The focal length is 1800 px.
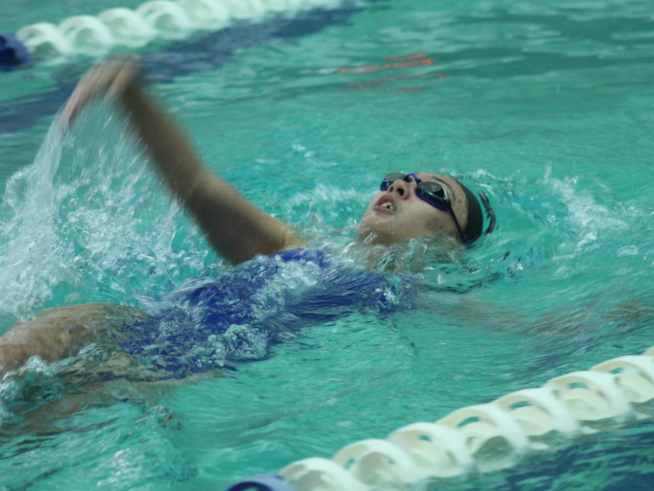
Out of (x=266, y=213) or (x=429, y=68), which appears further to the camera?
(x=429, y=68)

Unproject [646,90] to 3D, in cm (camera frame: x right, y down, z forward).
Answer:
(187, -90, 1050)

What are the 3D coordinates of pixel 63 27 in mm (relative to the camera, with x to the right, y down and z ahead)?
(-1974, -1632, 13542)

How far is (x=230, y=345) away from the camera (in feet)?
18.2

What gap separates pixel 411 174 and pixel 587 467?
2.62 meters

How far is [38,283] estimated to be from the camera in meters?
6.46

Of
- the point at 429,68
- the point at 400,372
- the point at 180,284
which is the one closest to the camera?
the point at 400,372

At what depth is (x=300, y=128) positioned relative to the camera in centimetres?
1013

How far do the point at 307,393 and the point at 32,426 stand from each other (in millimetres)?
884

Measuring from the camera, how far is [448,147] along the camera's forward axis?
941 centimetres

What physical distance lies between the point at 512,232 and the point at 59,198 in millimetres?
2156

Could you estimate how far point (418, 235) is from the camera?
6812 mm

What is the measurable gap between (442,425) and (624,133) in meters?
5.10

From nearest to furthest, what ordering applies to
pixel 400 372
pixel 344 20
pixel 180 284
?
1. pixel 400 372
2. pixel 180 284
3. pixel 344 20

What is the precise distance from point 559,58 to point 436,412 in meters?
7.27

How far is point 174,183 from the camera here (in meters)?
6.35

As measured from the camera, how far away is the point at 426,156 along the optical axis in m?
9.20

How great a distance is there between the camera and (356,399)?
5095mm

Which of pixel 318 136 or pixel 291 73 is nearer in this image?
pixel 318 136

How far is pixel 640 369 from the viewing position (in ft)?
16.9

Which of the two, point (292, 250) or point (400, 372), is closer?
point (400, 372)

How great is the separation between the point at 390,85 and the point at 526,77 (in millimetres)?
860

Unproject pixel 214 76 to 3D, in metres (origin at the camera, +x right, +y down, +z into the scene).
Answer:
(-0.75, -1.13, 12.05)
